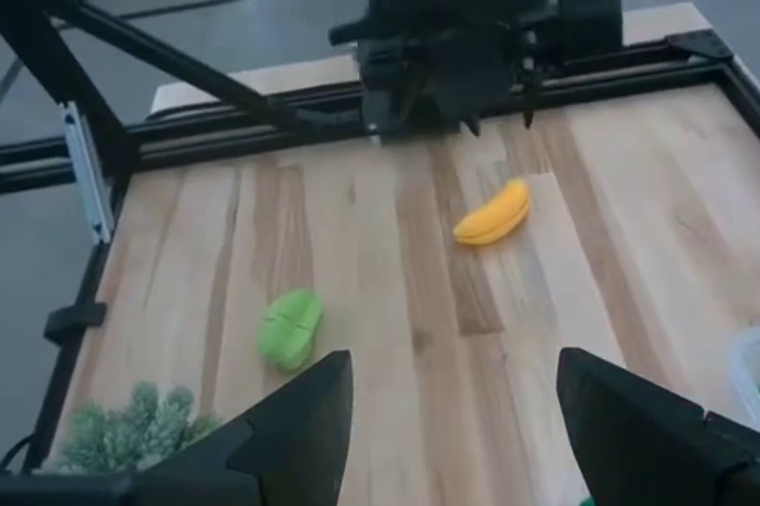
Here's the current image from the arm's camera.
The physical width of the banana at pixel (494, 218) comes out to 36 mm.
